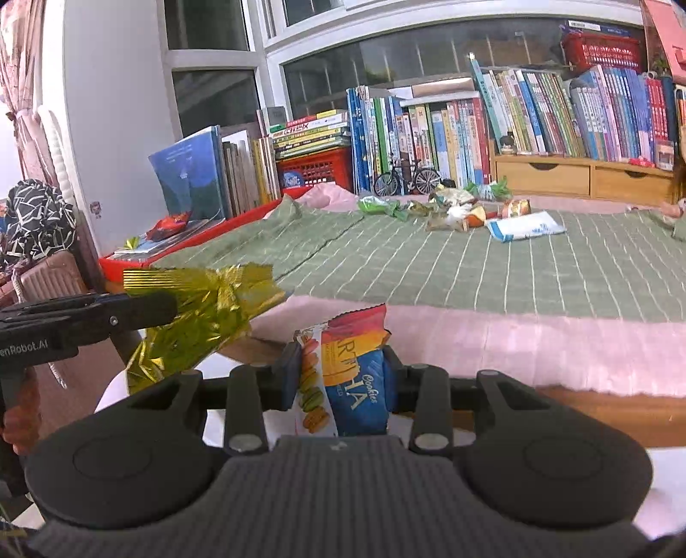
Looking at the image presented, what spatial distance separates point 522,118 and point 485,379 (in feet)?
2.53

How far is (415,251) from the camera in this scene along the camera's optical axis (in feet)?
1.36

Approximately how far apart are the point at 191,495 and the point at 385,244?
431mm

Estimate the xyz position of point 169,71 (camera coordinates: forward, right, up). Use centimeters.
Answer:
(68.4, -49.3, 58.6)

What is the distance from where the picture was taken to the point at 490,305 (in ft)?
0.90

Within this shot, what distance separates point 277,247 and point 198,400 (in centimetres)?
46.0

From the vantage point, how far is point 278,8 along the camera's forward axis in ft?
2.92

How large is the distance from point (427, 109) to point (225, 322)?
0.72 metres

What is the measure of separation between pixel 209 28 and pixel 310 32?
0.36m

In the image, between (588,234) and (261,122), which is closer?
(588,234)

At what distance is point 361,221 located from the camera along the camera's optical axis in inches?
23.42

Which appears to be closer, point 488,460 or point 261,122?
point 488,460

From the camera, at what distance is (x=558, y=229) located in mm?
390

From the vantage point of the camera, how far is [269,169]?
2.754ft

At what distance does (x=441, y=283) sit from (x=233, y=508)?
0.32 m

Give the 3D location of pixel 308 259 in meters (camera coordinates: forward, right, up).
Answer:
(0.463, -0.046, 0.022)

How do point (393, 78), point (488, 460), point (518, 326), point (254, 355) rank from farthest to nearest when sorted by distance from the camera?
point (393, 78) → point (254, 355) → point (518, 326) → point (488, 460)

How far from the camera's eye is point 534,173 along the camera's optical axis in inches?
23.52

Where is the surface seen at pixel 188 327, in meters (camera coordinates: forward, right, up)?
(0.187, -0.098, -0.034)

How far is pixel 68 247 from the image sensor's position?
55.1cm

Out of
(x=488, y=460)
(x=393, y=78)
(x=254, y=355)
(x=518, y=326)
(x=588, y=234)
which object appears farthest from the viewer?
(x=393, y=78)

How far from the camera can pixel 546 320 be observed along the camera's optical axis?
231 mm
